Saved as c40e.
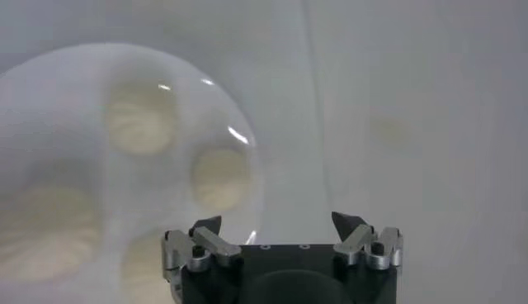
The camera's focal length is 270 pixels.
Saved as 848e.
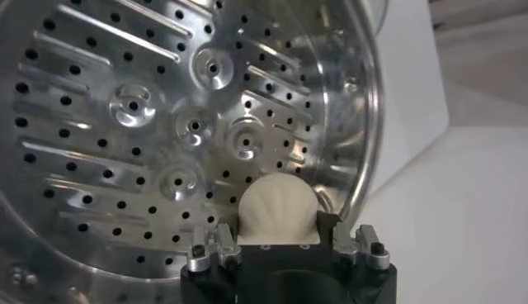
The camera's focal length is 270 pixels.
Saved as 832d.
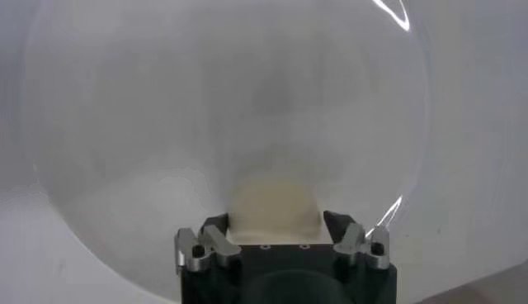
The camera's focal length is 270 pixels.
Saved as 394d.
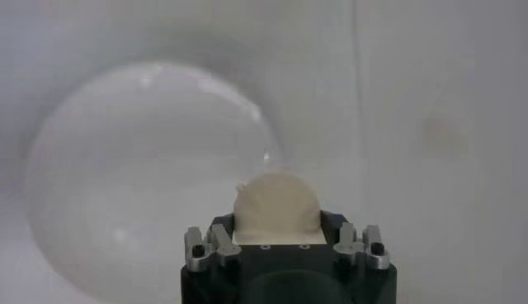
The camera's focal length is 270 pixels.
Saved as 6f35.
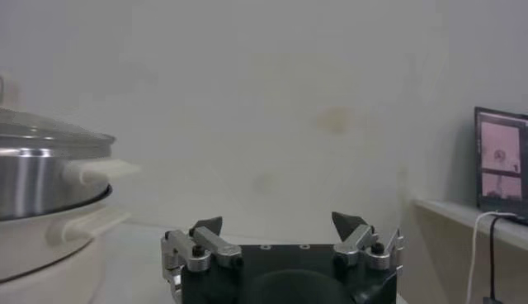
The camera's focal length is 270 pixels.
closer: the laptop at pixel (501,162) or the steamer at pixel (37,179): the steamer
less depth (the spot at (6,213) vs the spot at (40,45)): the spot at (6,213)
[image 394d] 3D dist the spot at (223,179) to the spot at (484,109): 39.5 cm
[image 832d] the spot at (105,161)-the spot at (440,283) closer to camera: the spot at (105,161)
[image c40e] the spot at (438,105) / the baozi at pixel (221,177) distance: 33.6 cm
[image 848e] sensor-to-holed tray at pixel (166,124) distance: 23.2 cm
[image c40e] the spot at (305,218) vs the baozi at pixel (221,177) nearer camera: the baozi at pixel (221,177)
